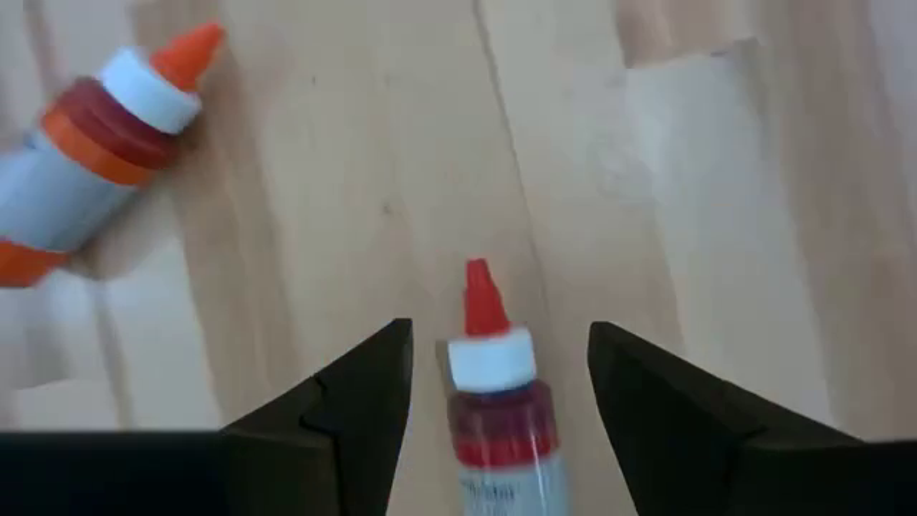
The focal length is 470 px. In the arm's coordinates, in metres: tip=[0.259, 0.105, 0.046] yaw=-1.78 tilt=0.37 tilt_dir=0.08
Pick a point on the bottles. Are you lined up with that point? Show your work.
Bottles: pixel (493, 394)
Going straight down, the gripper lands at: (505, 315)
Error right in the picture ≈ -0.004 m
Error up in the picture ≈ -0.022 m
Picture right, in the arm's axes = (cos(yaw), sin(yaw)) = (cos(-1.78), sin(-1.78)) = (-0.208, -0.978)
Picture up, in the arm's axes = (-sin(yaw), cos(yaw)) = (0.978, -0.208)
Move = error right * picture right + error up * picture up = -0.004 * (-0.208, -0.978) + (-0.022) * (0.978, -0.208) = (-0.021, 0.008) m
New position = tip + move = (0.259, 0.105) + (-0.021, 0.008) = (0.238, 0.113) m
Length of the move = sqrt((-0.021)^2 + 0.008^2) = 0.022 m
Lined up (within 0.02 m)? 0.022 >= 0.02, so no
